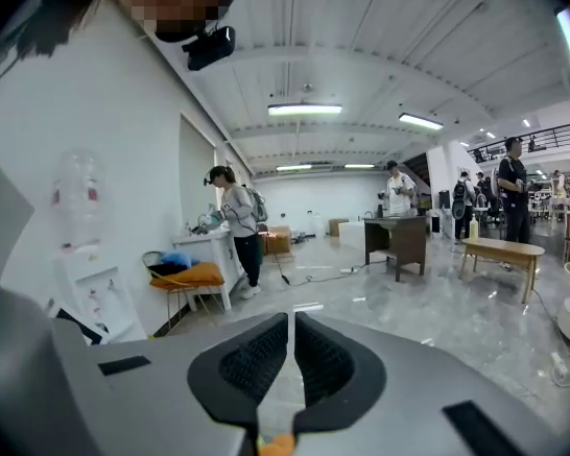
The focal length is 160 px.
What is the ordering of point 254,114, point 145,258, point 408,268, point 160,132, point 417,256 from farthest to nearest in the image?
1. point 254,114
2. point 408,268
3. point 417,256
4. point 160,132
5. point 145,258

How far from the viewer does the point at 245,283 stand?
7.162ft

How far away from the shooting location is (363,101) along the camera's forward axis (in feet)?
8.19

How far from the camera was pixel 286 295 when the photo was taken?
5.932 feet

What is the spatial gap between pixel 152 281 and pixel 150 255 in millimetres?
375

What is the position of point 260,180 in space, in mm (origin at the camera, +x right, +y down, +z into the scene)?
(-910, -1779, 5724)

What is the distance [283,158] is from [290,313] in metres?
5.10

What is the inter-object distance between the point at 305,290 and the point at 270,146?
421.1cm

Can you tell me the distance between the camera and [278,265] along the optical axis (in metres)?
3.15

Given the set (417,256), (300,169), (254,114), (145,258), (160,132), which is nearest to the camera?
(145,258)

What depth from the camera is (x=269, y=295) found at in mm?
1858

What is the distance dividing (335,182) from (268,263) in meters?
4.12

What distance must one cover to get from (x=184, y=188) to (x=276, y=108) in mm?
1886

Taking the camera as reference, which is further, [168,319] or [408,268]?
[408,268]

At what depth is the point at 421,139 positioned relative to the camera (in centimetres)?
356.4

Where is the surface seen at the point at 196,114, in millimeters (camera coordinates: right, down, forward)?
(-1442, -1860, 2103)

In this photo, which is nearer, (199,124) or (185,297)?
(185,297)

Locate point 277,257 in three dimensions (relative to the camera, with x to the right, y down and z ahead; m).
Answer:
(-0.196, 0.727, 3.890)

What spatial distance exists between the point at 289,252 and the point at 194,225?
2.68 meters

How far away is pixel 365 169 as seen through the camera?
569.1 centimetres

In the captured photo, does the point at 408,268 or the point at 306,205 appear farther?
the point at 306,205

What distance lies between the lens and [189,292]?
61.88 inches

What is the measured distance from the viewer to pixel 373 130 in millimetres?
3504
